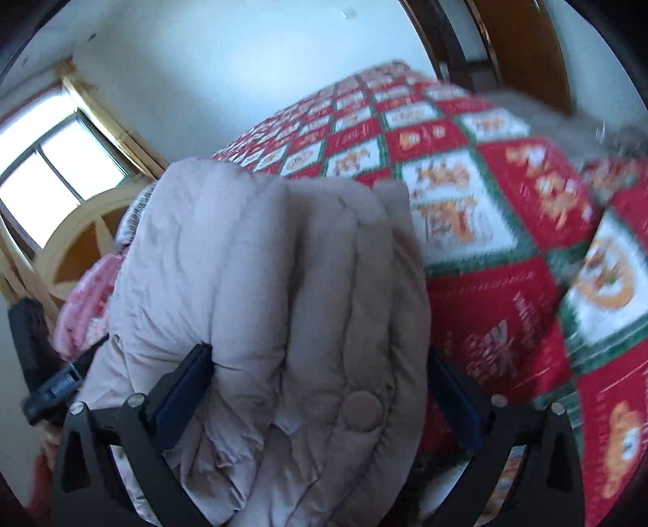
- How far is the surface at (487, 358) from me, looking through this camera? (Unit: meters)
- 0.098 meters
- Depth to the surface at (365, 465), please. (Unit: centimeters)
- 7.1 centimeters
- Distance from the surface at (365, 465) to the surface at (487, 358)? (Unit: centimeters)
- 7.8 centimeters
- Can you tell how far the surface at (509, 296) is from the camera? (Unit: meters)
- 0.107 meters
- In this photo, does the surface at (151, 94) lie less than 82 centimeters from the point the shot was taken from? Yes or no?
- no
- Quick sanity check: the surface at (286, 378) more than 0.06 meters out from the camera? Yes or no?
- yes
